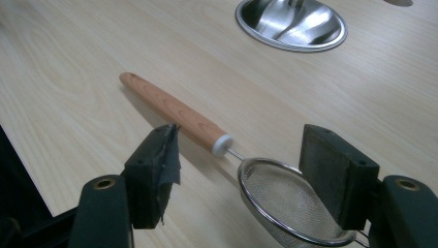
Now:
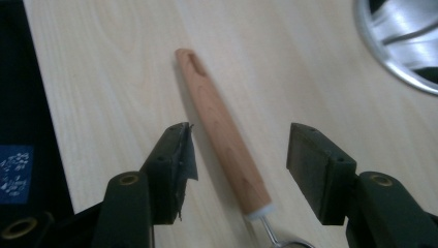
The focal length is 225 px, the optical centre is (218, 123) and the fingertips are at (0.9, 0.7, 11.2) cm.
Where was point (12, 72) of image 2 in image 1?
out of view
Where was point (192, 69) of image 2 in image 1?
[136, 80]
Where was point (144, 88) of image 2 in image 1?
[101, 110]
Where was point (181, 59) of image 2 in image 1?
[125, 78]
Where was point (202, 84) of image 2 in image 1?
[146, 84]
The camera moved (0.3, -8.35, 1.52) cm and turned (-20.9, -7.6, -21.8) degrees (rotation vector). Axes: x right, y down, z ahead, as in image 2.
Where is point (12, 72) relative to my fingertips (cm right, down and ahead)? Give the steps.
Match in image 1: out of view, so can't triangulate
Estimated depth ~ 16.2 cm
Right of the camera = (x - centre x) * depth / focal length = (12 - 218) * 16.2 / 225 = -14.8 cm
Down from the camera = (y - centre y) * depth / focal length = (72 - 123) * 16.2 / 225 = -3.7 cm
From the fingertips = (right, down, depth) - fingertips = (-14.8, -3.7, 16.2) - (0.9, 0.7, 11.2) = (-15.7, -4.4, 5.0) cm
Is that point where the fingertips would close? no
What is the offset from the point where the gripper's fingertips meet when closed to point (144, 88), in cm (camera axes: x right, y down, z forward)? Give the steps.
Match in image 1: (101, 110)
Lens distortion: small
With the camera's turn undone = (101, 110) rotated by (20.9, 7.6, 21.8) degrees = (154, -15)
Parallax in y = -15 - 88 = -103 px
Pixels from centre = -15 - 123 = -138 px
Depth = (focal length * move down - pixels from centre * move ahead) / parallax = (225 * (-8.35) - (-138) * 1.52) / (-103) = (-1878.75 - (-209.76)) / (-103) = -1668.99 / (-103) = 16.2 cm
Right of the camera = (x - centre x) * depth / focal length = (144 - 218) * 16.2 / 225 = -5.3 cm
Down from the camera = (y - centre y) * depth / focal length = (88 - 123) * 16.2 / 225 = -2.5 cm
From the fingertips = (right, down, depth) - fingertips = (-5.3, -2.5, 16.2) - (0.9, 0.7, 11.2) = (-6.2, -3.2, 5.0) cm
Is that point where the fingertips would close? no
